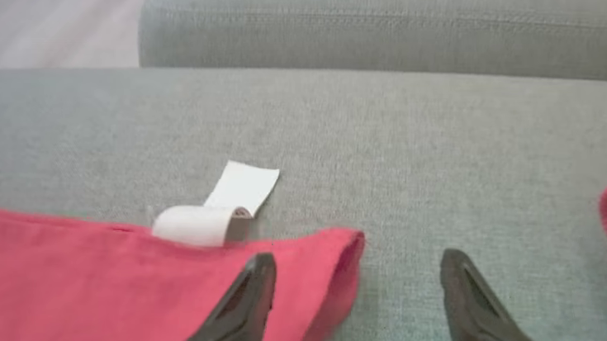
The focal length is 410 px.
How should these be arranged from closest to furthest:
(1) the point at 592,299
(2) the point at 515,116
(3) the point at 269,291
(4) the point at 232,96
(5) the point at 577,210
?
(3) the point at 269,291 → (1) the point at 592,299 → (5) the point at 577,210 → (2) the point at 515,116 → (4) the point at 232,96

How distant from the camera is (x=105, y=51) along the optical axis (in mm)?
1107

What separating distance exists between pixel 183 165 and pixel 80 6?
1.331m

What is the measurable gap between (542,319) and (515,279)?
0.017m

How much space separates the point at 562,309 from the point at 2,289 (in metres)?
0.199

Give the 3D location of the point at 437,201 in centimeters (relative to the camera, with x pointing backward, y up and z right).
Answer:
(-17.1, -1.3, 5.8)

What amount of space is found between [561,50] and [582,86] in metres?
0.136

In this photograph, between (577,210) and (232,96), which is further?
(232,96)

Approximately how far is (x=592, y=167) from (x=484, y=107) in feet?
0.222

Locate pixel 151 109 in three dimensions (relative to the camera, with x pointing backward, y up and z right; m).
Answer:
(-0.250, 0.034, -0.086)

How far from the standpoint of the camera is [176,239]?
15.7 cm

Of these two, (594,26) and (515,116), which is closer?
(515,116)

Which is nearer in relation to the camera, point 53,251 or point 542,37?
point 53,251

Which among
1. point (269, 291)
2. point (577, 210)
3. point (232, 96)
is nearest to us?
point (269, 291)

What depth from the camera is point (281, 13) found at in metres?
0.413

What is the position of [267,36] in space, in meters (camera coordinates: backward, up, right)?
(-0.418, 0.126, -0.032)

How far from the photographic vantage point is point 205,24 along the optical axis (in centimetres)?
43.2

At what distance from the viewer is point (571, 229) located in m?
0.152

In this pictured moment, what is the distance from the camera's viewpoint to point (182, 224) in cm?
15.9

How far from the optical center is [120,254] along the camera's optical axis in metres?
0.156

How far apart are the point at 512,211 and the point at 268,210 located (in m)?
0.103

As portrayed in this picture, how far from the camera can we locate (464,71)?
38.5 cm

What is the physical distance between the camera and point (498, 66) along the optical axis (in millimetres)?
377
